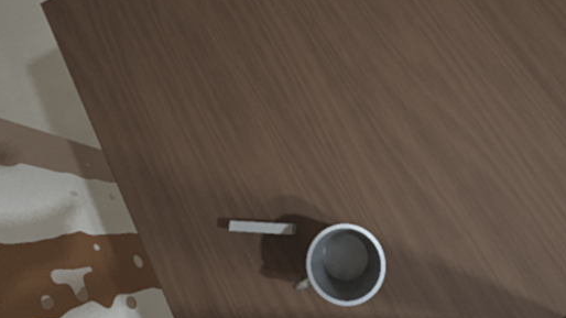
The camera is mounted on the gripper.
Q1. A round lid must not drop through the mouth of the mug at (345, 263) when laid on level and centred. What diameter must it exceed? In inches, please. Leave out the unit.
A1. 2.9

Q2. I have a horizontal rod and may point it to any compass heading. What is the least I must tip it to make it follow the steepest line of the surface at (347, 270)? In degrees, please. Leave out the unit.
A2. 0

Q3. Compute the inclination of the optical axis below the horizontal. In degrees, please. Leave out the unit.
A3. 77

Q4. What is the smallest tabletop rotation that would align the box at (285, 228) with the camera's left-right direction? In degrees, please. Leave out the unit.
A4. 4

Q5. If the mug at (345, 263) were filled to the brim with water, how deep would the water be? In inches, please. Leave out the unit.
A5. 3.8

